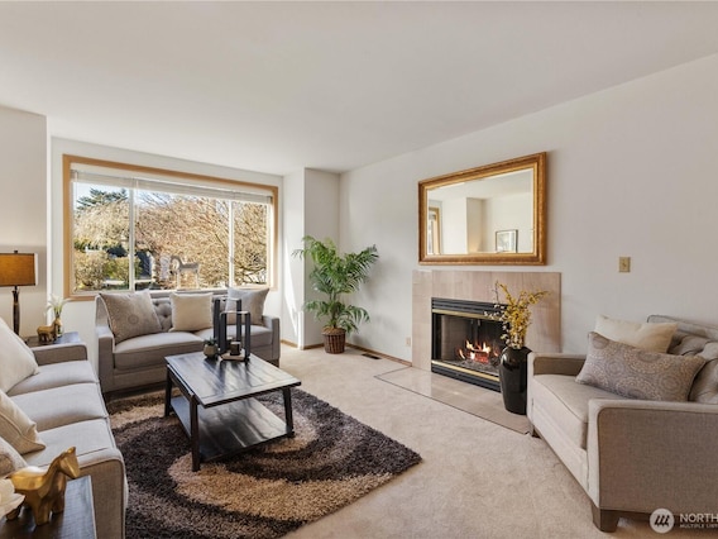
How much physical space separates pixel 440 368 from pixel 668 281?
2.16 meters

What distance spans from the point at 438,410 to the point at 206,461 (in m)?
1.76

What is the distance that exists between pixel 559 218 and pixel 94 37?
11.5 feet

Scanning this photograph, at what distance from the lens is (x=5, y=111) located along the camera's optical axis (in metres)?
3.11

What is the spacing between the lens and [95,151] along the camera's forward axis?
4.03 meters

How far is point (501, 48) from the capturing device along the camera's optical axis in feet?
7.20

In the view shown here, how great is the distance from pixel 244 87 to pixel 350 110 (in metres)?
0.90

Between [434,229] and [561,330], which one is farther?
[434,229]

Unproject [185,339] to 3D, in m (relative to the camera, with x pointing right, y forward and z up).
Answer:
(-1.70, 3.49, -0.69)

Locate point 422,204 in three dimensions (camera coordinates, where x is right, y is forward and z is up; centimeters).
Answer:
(75, 414, 76)

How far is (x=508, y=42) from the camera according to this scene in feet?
6.99

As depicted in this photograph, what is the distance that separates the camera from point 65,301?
3846mm

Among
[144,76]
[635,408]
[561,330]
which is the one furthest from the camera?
[561,330]

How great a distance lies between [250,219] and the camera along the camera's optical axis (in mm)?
5369

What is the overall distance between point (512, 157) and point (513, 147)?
9 cm

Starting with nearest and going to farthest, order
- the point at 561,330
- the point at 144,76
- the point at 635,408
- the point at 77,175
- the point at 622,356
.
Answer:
the point at 635,408, the point at 622,356, the point at 144,76, the point at 561,330, the point at 77,175

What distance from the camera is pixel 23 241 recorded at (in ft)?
10.5

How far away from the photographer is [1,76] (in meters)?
2.57

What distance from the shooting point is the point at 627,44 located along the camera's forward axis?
2.17 m

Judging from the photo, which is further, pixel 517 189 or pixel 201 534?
pixel 517 189

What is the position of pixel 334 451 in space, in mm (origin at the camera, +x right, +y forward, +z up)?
(-155, 2281, -1161)

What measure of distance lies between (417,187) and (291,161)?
5.66ft

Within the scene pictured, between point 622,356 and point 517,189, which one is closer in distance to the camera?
point 622,356
